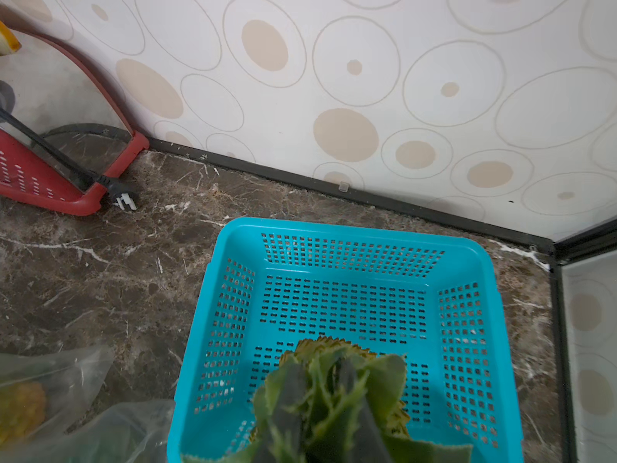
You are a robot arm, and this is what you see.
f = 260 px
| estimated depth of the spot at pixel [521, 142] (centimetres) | 31.1 |
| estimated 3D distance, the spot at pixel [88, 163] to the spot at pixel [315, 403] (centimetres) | 61.1 |
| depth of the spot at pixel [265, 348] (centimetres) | 38.5 |
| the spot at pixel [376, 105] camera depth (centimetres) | 33.7 |
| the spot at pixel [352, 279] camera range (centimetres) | 41.9 |
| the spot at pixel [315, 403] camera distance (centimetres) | 7.3 |
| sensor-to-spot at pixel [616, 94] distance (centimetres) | 23.5 |
